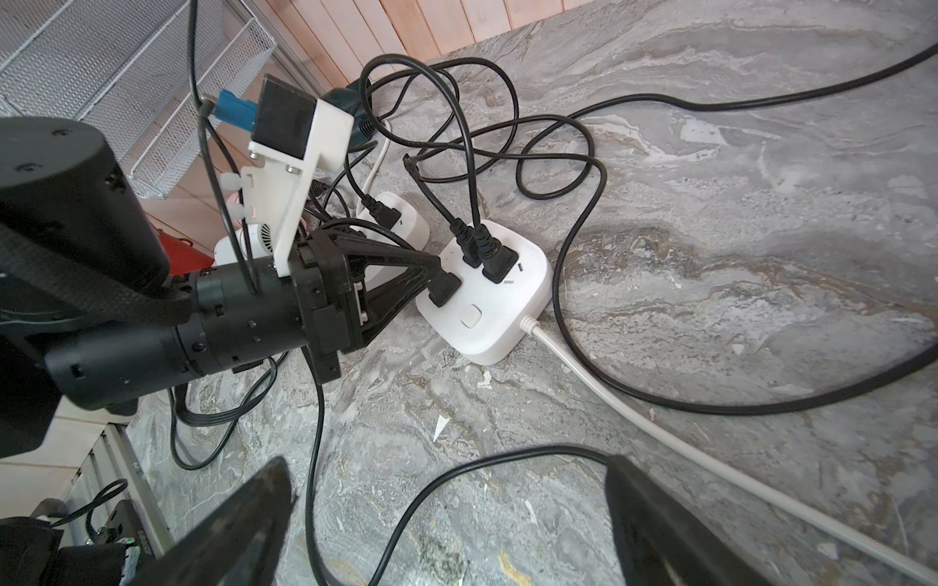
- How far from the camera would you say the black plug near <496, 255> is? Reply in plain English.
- Seen from the camera, the black plug near <496, 255> lies at a depth of 244 millimetres.
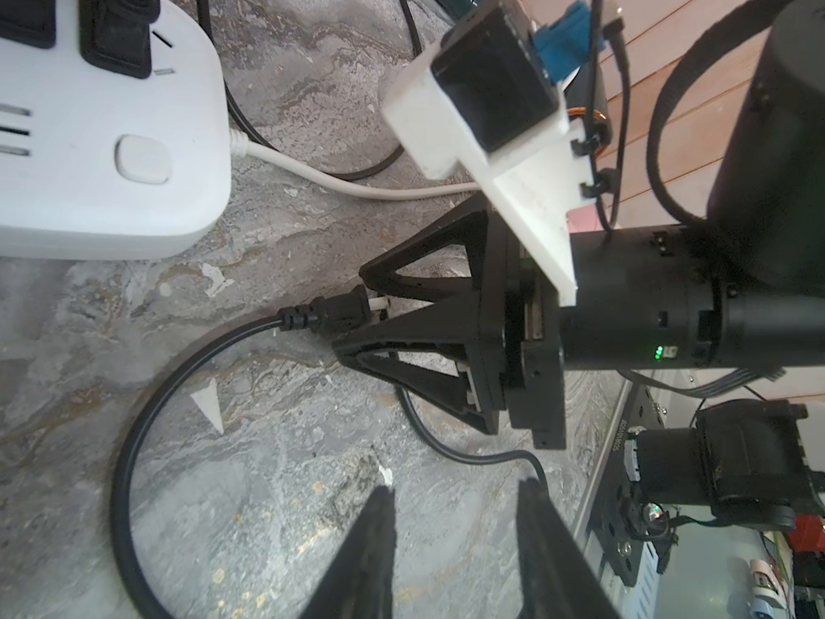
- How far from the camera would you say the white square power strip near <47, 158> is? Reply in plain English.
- Seen from the camera, the white square power strip near <47, 158> lies at a depth of 122 millimetres.
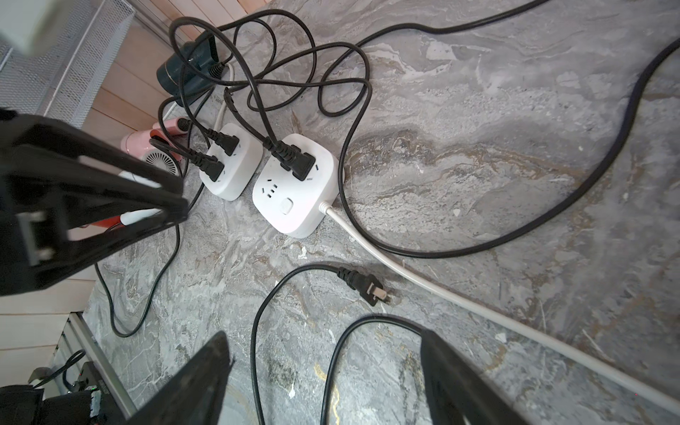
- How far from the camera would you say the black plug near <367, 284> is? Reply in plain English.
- Seen from the camera, the black plug near <367, 284> lies at a depth of 193 millimetres.
